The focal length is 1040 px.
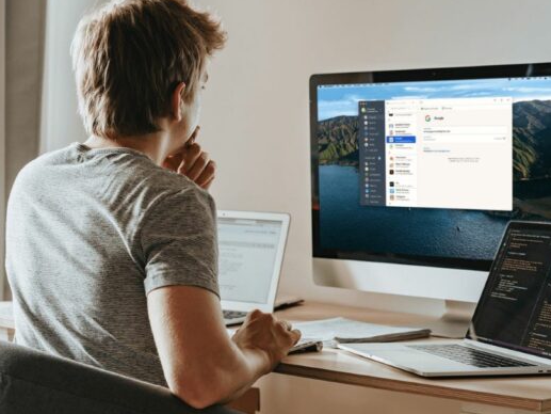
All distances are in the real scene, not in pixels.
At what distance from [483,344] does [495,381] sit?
0.24 m

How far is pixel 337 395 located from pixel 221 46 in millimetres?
1074

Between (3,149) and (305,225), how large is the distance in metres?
0.91

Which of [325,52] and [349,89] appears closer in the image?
[349,89]

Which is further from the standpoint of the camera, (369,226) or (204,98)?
(204,98)

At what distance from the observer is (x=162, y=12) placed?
153 centimetres

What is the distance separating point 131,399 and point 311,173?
1.00 meters

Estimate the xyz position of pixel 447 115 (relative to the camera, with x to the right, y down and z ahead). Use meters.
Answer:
(0.31, -0.16, 1.87)

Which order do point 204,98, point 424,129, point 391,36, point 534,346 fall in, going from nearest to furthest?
point 534,346 < point 424,129 < point 391,36 < point 204,98

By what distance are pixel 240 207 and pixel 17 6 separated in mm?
874

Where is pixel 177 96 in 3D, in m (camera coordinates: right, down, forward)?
(-0.14, -0.16, 1.52)

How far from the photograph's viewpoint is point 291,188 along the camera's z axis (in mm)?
2480

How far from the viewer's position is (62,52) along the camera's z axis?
301 cm

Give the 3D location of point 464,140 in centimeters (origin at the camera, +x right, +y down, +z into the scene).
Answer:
(34, -12, 186)

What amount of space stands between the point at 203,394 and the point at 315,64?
4.37 feet

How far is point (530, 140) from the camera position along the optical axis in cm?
178

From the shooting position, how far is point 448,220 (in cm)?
190

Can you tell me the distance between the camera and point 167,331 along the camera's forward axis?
4.10 feet

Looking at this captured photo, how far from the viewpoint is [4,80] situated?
285cm

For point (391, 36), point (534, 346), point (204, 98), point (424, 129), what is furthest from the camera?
point (204, 98)

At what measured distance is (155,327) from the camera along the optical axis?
1.27m

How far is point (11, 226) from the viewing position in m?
1.53

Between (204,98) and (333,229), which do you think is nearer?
(333,229)
